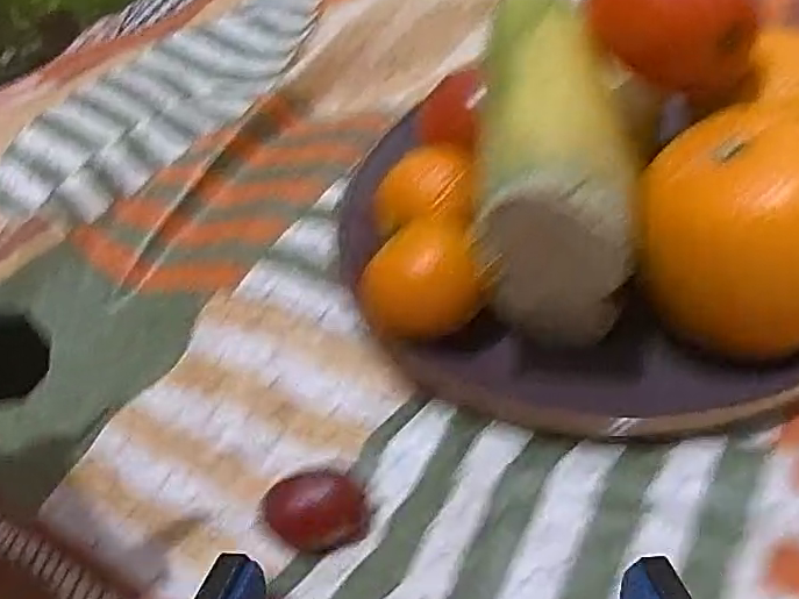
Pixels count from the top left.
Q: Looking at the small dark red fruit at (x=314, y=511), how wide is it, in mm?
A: About 25 millimetres.
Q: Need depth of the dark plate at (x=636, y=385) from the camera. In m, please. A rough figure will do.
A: About 0.18 metres.
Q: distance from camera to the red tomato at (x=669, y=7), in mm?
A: About 153 millimetres.
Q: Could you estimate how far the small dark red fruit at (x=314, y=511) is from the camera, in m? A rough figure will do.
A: About 0.17 metres.
